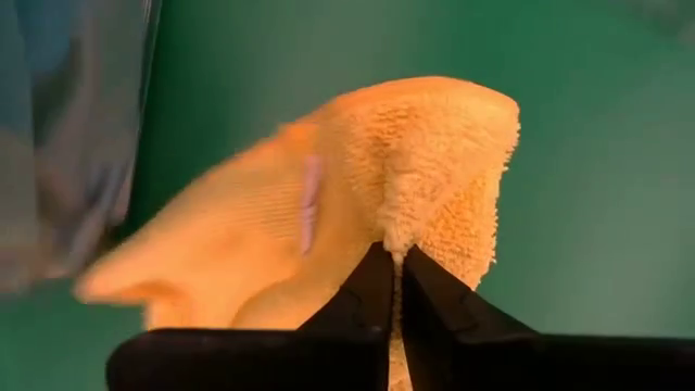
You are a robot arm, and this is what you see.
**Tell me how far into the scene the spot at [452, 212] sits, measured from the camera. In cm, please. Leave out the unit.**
10.8

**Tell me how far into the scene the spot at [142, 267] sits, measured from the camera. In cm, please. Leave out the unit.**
13.8

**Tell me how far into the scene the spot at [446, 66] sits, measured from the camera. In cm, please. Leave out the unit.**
18.9

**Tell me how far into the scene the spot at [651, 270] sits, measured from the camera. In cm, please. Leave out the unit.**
19.5

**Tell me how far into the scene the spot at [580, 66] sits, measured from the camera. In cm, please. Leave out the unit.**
20.1

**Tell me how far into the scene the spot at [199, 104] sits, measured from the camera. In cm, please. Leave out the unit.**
17.0

